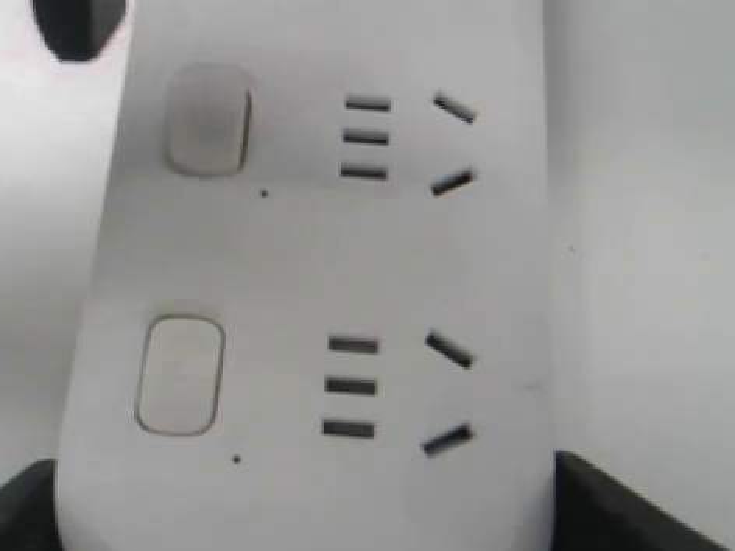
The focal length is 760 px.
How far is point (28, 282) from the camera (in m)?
0.143
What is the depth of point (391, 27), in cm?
12.1
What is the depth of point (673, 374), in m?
0.144
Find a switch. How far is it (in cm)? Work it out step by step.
Pixel: (182, 358)
Edge pixels: (172, 435), (187, 318)
Apparent span = sqrt((187 - 172)^2 + (435 - 318)^2) = 118 px
Physical span: about 1.6 cm
Depth = focal length * physical span / apparent span = 760 * 1.6 / 118 = 10.3 cm
